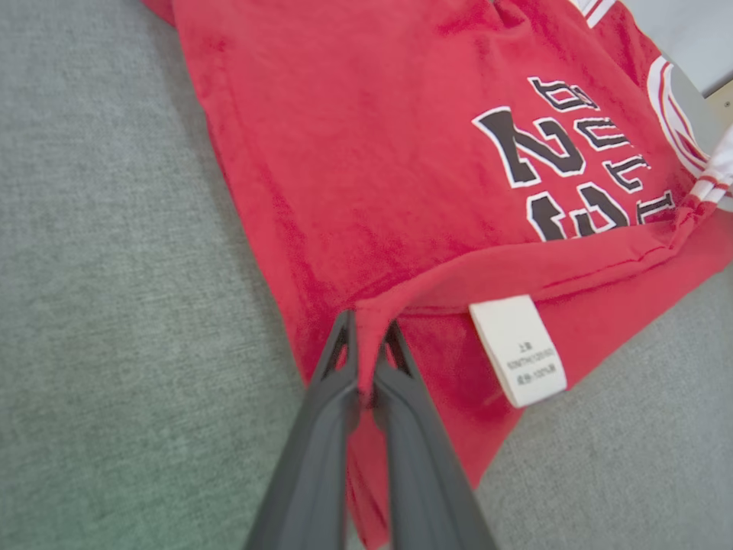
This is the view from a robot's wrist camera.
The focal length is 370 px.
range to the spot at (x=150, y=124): 12.4 centimeters.
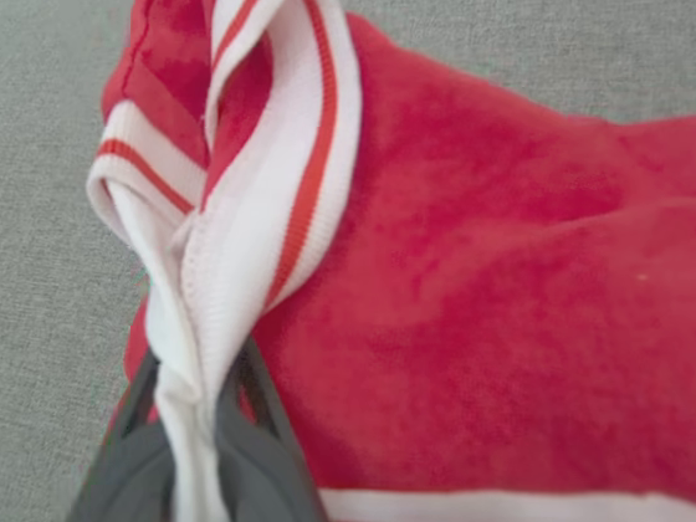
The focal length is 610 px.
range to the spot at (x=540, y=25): 18.9 centimeters.
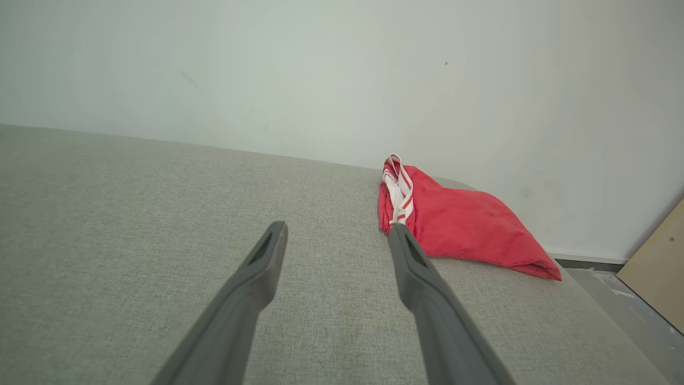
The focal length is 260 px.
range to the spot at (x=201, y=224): 25.3 centimeters.
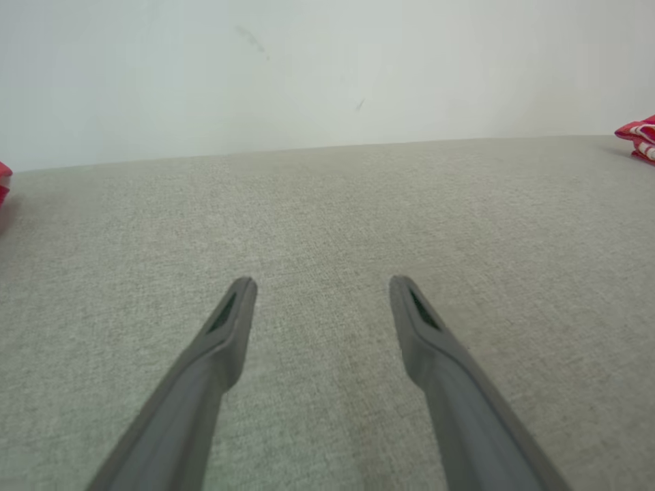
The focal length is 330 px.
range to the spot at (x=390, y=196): 23.9 centimeters.
